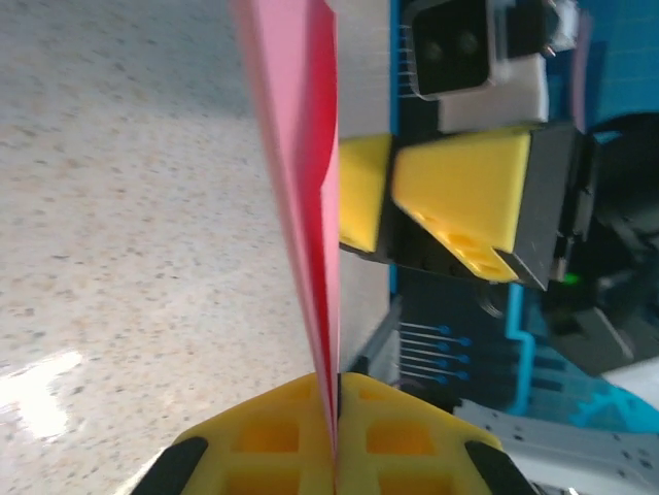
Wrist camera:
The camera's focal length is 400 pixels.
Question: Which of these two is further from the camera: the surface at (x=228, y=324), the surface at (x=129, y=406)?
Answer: surface at (x=228, y=324)

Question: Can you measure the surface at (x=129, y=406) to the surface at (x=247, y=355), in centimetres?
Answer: 11.4

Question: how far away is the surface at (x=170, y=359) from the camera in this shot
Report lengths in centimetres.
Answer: 25.0

